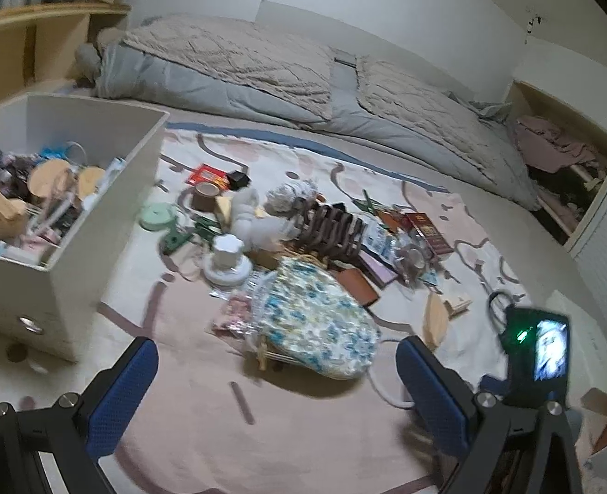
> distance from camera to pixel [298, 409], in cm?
about 19.7 centimetres
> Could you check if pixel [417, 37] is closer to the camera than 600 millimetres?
no
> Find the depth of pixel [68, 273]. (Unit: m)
about 0.127 metres
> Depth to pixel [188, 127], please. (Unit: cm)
about 49.4 centimetres
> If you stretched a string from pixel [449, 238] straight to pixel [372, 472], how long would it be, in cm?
about 46.8 centimetres
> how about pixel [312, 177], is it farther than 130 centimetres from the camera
no
